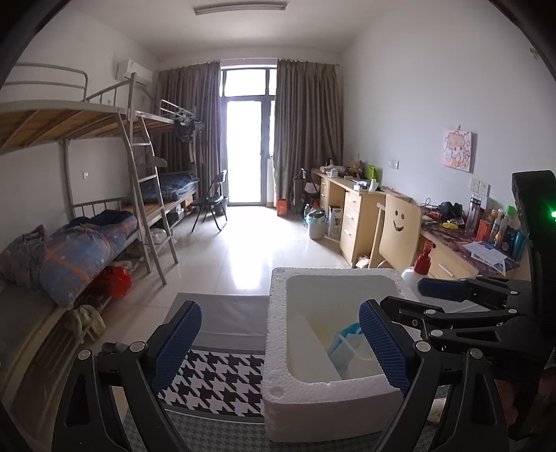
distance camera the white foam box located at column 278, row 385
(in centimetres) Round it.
12 cm

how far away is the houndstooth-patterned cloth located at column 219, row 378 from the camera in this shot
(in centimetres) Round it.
26 cm

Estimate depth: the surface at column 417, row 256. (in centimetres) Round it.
96 cm

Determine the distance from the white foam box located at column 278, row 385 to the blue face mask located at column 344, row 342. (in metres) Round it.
0.11 m

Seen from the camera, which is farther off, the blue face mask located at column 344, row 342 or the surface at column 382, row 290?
the surface at column 382, row 290

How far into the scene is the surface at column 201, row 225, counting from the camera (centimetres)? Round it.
281 cm

